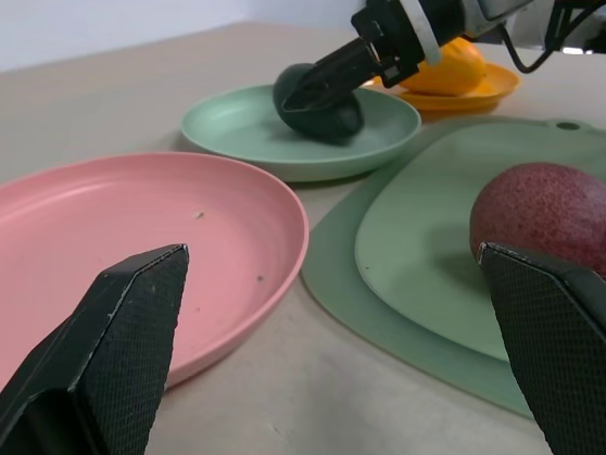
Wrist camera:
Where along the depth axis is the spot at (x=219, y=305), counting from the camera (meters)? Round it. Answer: 0.19 m.
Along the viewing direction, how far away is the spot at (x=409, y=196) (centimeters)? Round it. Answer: I'd say 27 cm.
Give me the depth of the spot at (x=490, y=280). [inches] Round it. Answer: About 4 in.
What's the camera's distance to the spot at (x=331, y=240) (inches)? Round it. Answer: Somewhere near 9 in.
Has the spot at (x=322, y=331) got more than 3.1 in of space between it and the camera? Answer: yes
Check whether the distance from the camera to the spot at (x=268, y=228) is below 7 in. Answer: no
